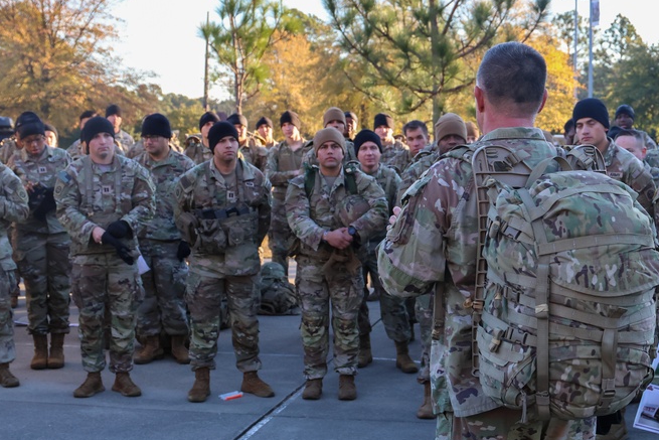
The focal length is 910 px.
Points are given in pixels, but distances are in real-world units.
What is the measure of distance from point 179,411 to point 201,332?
2.30 ft

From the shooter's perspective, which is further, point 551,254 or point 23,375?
point 23,375

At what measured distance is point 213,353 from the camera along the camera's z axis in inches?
300

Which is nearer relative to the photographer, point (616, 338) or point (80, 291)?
point (616, 338)

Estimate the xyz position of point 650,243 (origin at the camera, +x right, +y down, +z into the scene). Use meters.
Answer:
(0.99, 0.07, 2.74)

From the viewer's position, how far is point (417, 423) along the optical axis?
679 cm

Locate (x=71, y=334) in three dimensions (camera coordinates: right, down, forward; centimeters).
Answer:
(-286, 128, 1036)

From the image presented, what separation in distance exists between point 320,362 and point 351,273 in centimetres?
78

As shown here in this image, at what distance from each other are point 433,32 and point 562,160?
15.5 meters

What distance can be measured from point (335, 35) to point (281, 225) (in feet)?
32.2

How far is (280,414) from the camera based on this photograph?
7.07m

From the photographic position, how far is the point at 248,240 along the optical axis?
303 inches

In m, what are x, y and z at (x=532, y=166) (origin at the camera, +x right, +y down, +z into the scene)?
(0.67, -0.18, 2.96)

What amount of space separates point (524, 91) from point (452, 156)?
33cm

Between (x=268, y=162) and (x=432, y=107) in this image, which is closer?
(x=268, y=162)

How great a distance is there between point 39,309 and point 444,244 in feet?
21.9

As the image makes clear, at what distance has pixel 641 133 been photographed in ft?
32.7

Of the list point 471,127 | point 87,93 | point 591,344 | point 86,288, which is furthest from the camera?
point 87,93

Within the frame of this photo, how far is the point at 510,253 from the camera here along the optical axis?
275 cm

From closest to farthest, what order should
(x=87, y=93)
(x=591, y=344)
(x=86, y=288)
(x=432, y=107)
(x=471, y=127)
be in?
(x=591, y=344) < (x=86, y=288) < (x=471, y=127) < (x=432, y=107) < (x=87, y=93)

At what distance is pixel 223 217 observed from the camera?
761 cm

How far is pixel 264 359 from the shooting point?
8912 mm

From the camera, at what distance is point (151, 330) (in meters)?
8.99
